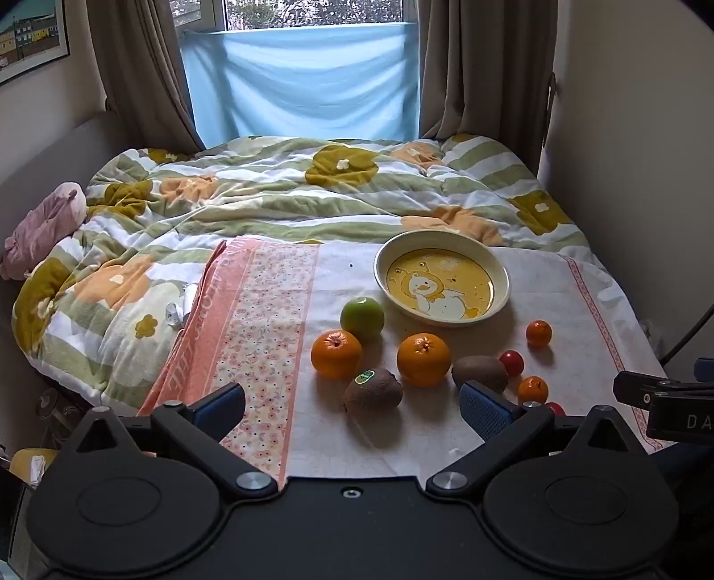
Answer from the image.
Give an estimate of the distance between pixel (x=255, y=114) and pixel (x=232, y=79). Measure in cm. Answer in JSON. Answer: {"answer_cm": 23.5}
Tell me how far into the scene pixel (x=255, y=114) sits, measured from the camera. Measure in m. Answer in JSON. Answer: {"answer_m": 1.418}
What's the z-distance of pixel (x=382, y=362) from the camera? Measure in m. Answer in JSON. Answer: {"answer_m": 0.392}
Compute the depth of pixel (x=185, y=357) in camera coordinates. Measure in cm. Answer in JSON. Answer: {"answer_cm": 36.9}
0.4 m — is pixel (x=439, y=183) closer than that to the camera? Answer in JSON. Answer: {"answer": false}
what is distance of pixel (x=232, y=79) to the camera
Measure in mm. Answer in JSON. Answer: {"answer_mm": 1273}
